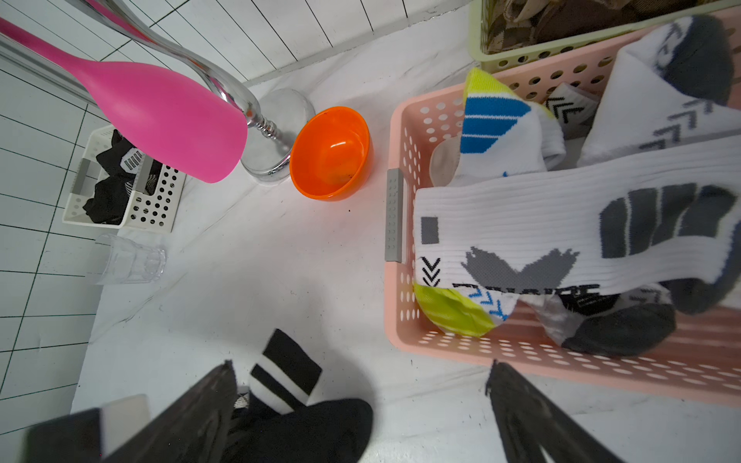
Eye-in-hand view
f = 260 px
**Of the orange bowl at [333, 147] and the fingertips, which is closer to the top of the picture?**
The orange bowl at [333, 147].

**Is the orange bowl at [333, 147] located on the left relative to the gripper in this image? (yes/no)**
Yes.

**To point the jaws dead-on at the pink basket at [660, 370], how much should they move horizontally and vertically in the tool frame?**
Right 7.4 inches; down 2.3 inches.

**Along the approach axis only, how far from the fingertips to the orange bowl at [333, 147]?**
11.7 inches.

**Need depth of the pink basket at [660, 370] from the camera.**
6.4 inches.

